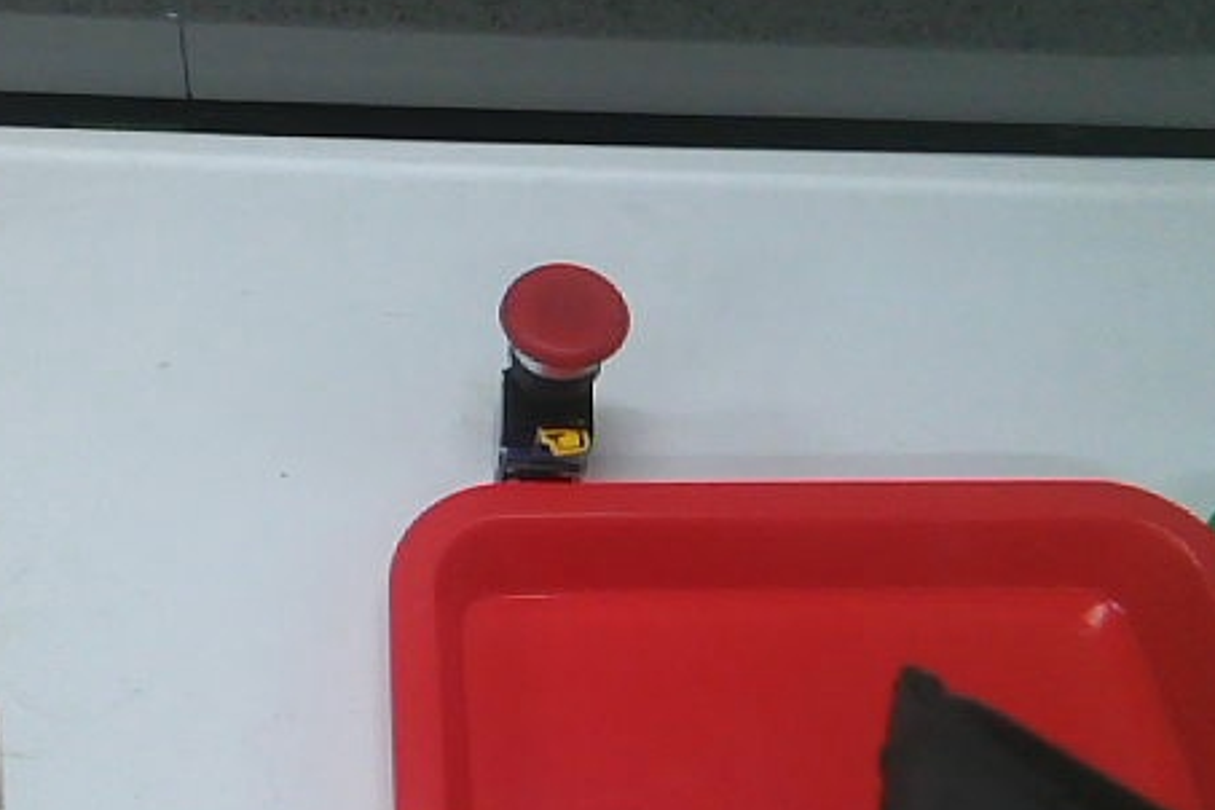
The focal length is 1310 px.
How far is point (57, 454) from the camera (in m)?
0.445
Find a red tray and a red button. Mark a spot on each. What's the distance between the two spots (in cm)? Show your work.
Red tray: at (645, 674), depth ≈ 41.1 cm
Red button: at (561, 312), depth ≈ 39.4 cm
Difference across the image ≈ 11.4 cm
Depth difference = 41.1 − 39.4 = 1.7 cm
Straight-line distance = √(difference across the image² + depth difference²) = √(11.4² + 1.7²) = 11.5 cm
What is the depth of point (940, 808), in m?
0.093
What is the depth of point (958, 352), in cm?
49.3
